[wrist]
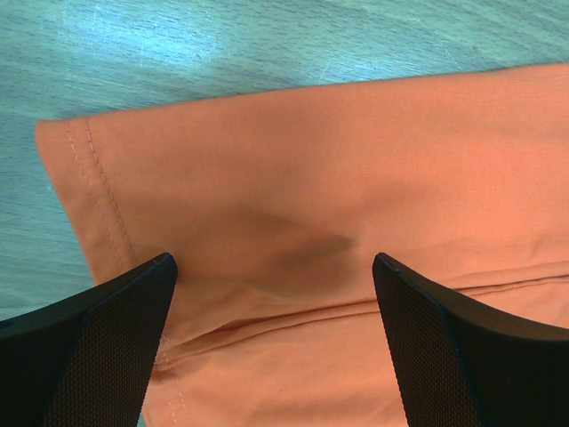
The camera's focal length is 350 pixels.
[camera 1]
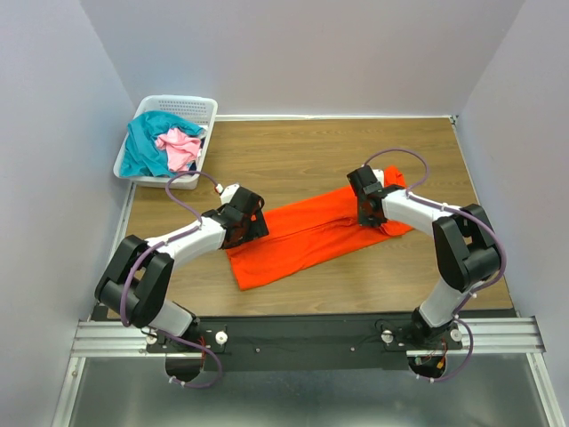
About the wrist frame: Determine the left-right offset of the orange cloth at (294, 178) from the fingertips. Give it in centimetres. right: 1cm
